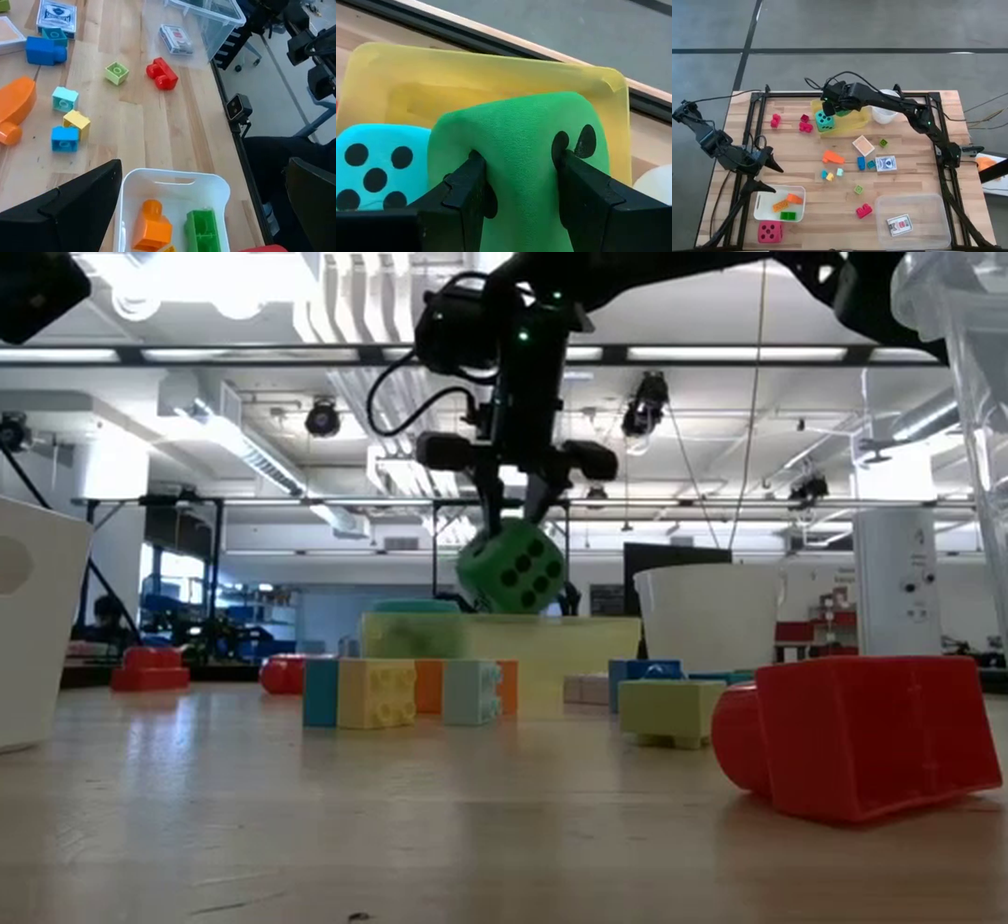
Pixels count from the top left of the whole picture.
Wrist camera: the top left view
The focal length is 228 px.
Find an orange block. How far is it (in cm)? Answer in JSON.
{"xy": [150, 224], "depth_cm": 24.3}
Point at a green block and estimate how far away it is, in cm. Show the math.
Pixel: (202, 229)
Opposite edges: (185, 233), (216, 229)
Span in the image = sqrt((216 - 185)^2 + (233 - 229)^2) = 31 px
Physical span: about 4.2 cm
Distance from the camera = focal length * physical span / span in the image = 228 * 4.2 / 31 = 30.9 cm
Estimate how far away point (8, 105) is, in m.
0.29
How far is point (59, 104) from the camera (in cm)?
34.1
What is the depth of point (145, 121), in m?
0.40
